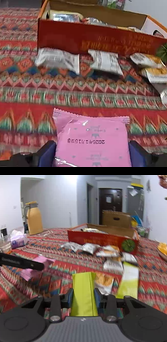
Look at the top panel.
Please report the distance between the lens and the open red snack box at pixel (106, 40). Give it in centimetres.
Somewhere near 38.0 centimetres.
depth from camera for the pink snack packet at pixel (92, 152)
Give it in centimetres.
Close to 13.1 centimetres.
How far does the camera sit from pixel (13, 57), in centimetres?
The camera is 34.6 centimetres from pixel (13, 57).
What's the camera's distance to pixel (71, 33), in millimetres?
Pixel (71, 33) sits about 362 millimetres away.
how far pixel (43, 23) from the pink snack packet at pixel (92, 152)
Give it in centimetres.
28.1 centimetres or so.
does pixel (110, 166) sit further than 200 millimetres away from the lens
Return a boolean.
False
